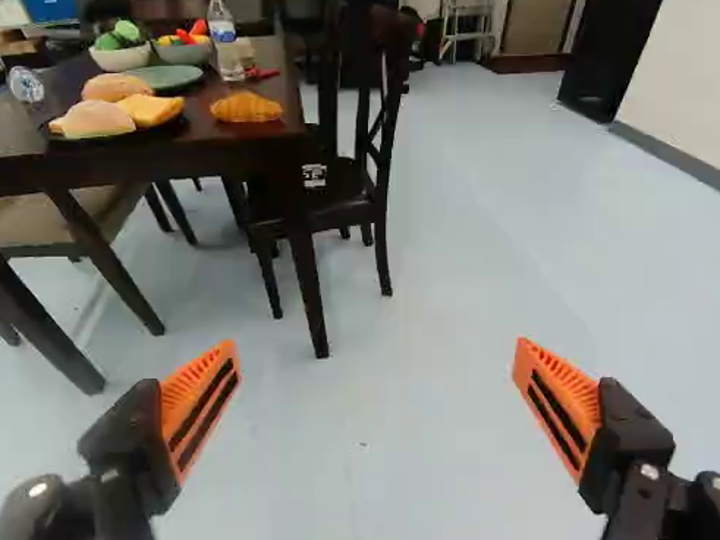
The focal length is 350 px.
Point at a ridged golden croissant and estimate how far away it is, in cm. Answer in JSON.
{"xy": [242, 106], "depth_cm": 67.7}
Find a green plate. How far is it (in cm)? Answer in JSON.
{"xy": [162, 79], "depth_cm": 91.1}
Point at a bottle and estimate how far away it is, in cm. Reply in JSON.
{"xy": [220, 21], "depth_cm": 85.5}
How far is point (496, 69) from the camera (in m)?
4.04
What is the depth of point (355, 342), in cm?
115.9
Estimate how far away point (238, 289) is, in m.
1.33
